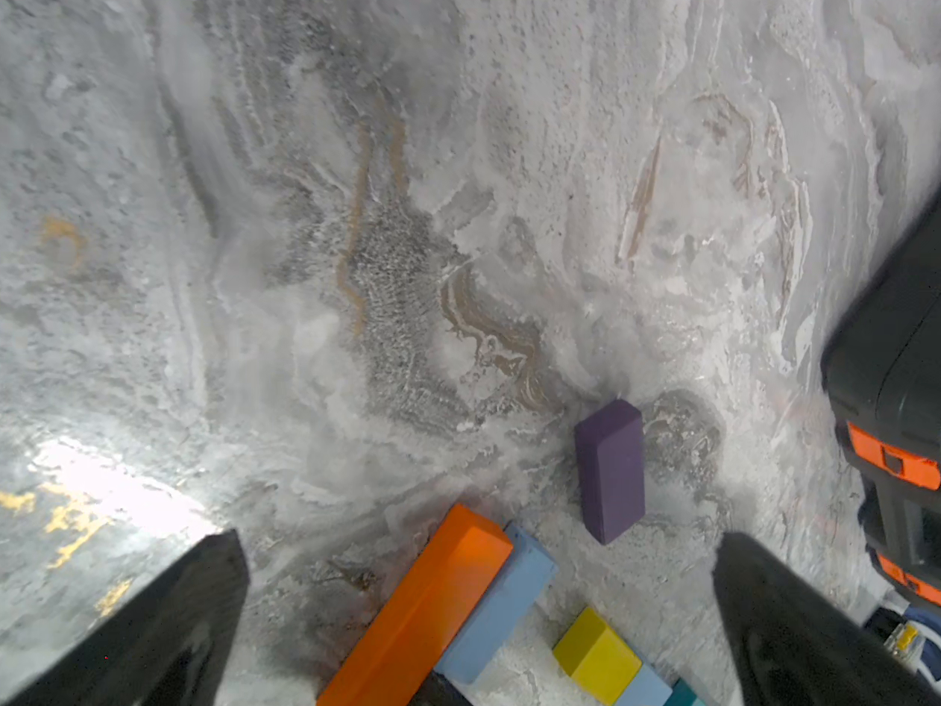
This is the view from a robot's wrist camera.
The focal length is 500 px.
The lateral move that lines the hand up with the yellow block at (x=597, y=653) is 6 centimetres right.
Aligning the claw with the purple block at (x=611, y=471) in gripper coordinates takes 6 centimetres right and 9 centimetres down.
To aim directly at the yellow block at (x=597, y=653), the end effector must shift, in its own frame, down.
